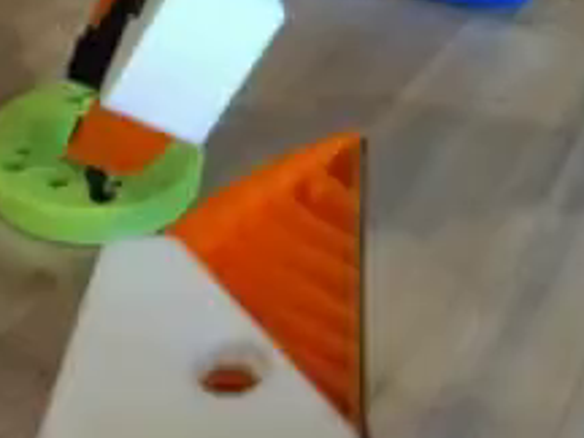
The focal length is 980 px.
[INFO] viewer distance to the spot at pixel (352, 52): 52 cm
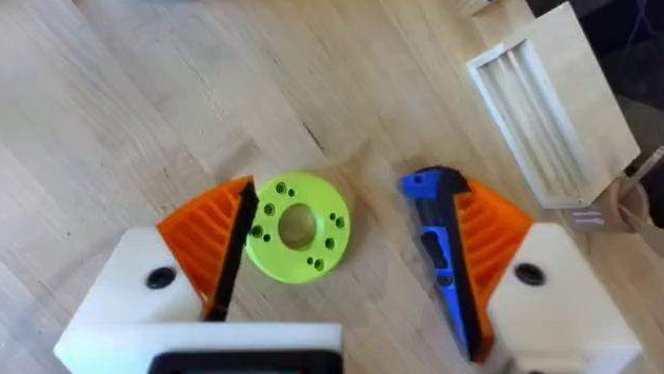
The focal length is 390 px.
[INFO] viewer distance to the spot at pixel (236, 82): 32 cm
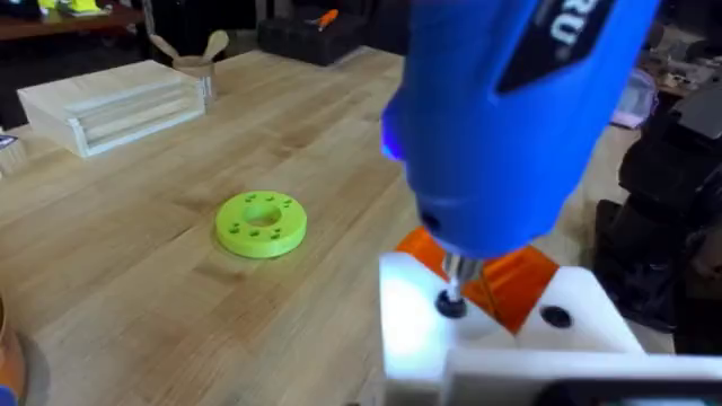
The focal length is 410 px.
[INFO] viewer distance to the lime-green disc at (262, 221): 42 cm
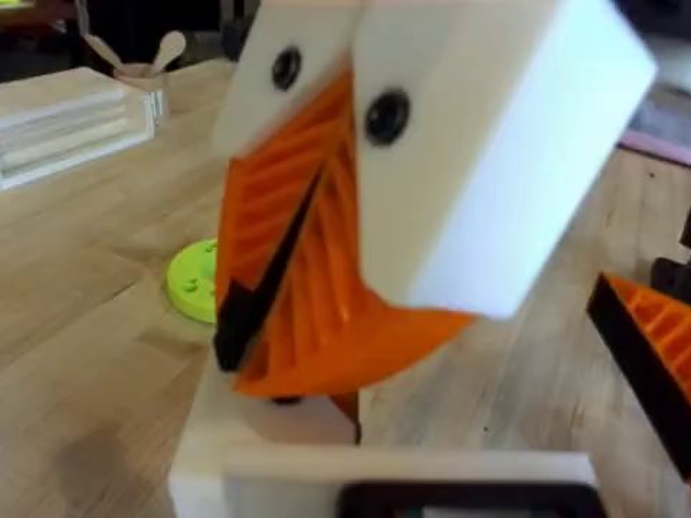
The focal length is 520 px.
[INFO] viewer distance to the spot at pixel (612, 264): 53 cm
